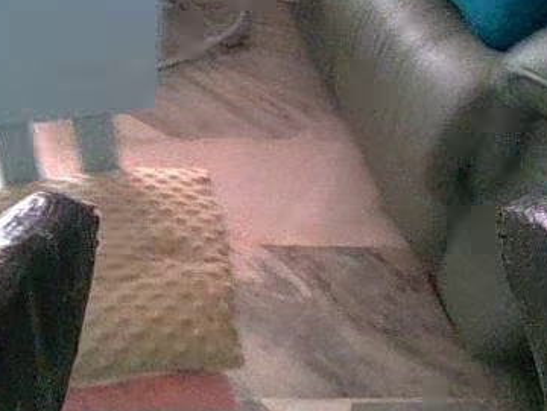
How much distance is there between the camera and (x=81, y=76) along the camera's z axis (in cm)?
67.0

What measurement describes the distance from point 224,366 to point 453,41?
0.572m

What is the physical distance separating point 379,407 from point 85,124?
23.92 inches

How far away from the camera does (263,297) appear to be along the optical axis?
1.101m

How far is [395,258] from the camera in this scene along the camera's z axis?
1179 mm

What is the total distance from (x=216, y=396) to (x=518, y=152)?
0.475 meters

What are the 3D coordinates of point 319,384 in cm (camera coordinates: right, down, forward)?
(7.2, 27.7, 99.1)

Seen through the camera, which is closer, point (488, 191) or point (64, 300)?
point (64, 300)

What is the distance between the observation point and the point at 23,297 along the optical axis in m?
0.073

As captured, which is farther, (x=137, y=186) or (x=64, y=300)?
(x=137, y=186)

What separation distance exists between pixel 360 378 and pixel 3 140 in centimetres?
63.8

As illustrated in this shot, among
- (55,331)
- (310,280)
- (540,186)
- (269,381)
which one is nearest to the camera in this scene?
(55,331)

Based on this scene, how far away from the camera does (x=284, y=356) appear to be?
1023mm

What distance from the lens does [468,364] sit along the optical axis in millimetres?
1029

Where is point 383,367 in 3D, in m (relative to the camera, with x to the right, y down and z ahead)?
(0.176, 0.257, 1.018)

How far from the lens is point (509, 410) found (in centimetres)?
98.0

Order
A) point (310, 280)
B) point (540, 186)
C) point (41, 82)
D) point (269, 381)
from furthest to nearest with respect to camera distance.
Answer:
point (310, 280) → point (269, 381) → point (540, 186) → point (41, 82)

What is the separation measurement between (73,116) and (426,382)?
0.674 meters

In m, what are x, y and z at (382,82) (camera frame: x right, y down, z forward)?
(0.177, -0.200, 1.015)

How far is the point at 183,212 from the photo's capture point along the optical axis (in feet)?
2.240

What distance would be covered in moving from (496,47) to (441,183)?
20.1cm

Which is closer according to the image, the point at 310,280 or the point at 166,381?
the point at 166,381

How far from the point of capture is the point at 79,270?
94 mm
